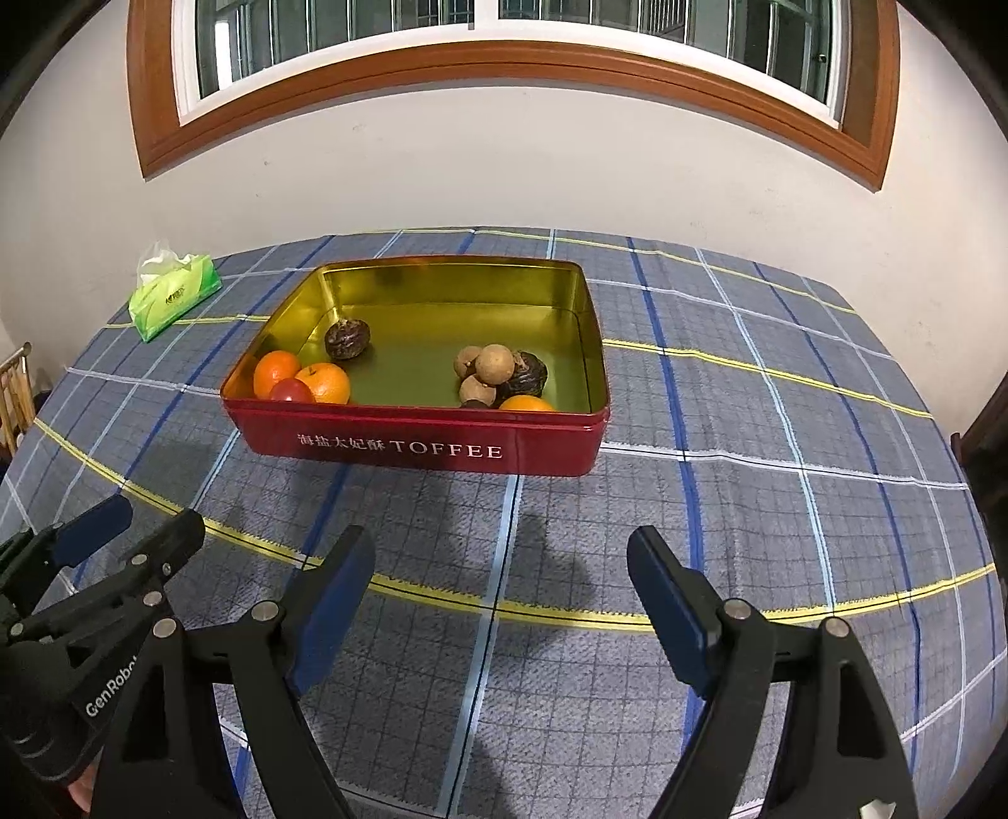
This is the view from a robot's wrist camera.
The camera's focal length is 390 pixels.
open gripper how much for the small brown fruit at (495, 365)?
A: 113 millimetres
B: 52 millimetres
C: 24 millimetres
C
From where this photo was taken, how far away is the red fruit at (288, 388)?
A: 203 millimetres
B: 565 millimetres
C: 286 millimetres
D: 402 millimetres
A
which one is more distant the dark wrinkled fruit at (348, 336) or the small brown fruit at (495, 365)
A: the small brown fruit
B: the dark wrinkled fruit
B
